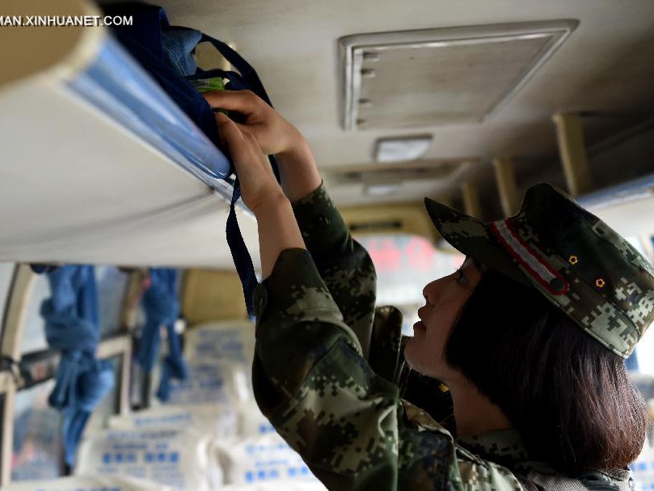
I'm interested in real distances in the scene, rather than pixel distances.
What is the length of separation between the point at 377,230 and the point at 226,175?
477 cm

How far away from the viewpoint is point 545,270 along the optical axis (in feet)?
4.30

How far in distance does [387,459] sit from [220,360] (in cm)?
464

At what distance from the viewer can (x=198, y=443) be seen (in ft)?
10.6

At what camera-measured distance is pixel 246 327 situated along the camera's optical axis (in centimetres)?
575

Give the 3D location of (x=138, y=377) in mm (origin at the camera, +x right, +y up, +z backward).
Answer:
(-1606, -1123, -5157)

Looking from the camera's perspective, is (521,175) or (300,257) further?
(521,175)

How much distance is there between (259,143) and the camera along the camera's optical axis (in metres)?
1.23

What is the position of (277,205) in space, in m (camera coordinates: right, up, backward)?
(-0.09, 0.08, -1.13)

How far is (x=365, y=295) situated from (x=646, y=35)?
115 cm

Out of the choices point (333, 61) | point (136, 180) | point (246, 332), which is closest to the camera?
point (136, 180)

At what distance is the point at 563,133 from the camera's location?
2723 mm

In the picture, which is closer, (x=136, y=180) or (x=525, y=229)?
(x=136, y=180)

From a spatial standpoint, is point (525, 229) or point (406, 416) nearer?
point (406, 416)

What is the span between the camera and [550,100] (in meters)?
2.50

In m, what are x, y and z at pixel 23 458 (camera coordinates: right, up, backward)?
(-1.57, -1.10, -3.12)

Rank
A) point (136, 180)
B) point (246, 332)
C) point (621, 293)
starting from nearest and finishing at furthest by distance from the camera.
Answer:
1. point (136, 180)
2. point (621, 293)
3. point (246, 332)

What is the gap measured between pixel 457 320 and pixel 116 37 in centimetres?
95

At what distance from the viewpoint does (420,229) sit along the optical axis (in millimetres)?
5781

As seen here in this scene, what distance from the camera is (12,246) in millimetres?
1547

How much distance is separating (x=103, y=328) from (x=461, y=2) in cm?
371

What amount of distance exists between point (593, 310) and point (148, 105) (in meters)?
1.05

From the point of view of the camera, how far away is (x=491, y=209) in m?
5.25
